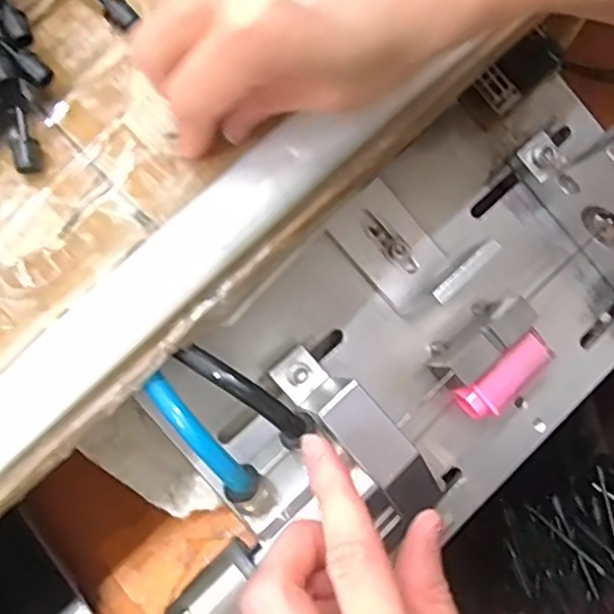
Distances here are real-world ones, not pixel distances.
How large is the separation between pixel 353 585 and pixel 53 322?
132 millimetres

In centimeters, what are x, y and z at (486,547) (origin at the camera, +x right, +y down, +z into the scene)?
(13.7, 18.2, 50.1)

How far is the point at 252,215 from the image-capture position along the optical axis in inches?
9.27

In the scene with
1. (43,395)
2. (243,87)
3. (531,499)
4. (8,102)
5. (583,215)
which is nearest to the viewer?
(243,87)

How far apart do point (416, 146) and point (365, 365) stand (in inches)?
4.52

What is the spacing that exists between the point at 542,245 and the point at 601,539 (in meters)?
0.267

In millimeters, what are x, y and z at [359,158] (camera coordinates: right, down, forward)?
(20, -56, 245)

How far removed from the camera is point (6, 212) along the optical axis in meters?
0.255

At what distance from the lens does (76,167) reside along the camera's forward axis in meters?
0.257

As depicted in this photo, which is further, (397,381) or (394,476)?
(397,381)

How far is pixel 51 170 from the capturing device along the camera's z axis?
258 mm

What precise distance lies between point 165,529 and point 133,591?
0.032m

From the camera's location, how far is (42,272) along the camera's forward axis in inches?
9.76

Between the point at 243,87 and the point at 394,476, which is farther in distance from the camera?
the point at 394,476

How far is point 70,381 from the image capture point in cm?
23.0

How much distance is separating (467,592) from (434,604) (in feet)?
1.123

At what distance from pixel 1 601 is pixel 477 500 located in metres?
0.417

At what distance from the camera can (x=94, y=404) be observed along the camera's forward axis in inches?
9.25

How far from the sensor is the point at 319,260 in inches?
12.63

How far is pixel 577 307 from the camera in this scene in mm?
340

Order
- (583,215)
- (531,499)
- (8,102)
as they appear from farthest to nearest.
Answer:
(531,499) > (583,215) > (8,102)

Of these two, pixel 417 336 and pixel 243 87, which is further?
pixel 417 336

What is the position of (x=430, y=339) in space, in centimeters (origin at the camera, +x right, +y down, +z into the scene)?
(6.2, 1.6, 32.6)
